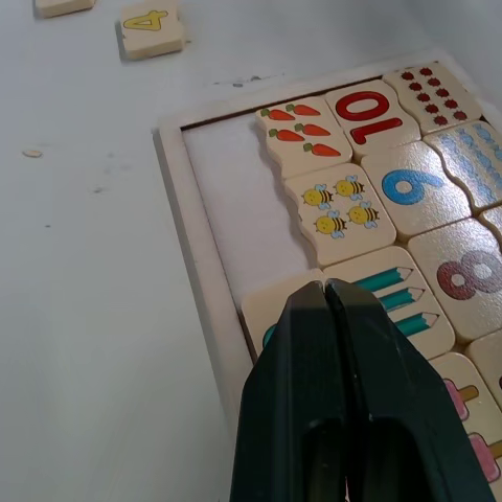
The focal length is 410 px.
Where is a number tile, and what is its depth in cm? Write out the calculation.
Position in the image: (482, 295)
Endpoints: (446, 226), (501, 327)
Span in the image = sqrt((501 - 446)^2 + (327 - 226)^2) = 115 px
Actual span ≈ 3.5 cm
Depth = focal length * actual span / span in the image = 410 * 3.5 / 115 = 12.5 cm
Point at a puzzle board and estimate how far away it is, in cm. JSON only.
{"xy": [243, 241], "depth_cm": 13.5}
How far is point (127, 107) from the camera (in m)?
0.169
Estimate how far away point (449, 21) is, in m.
0.196
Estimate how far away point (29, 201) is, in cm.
14.6
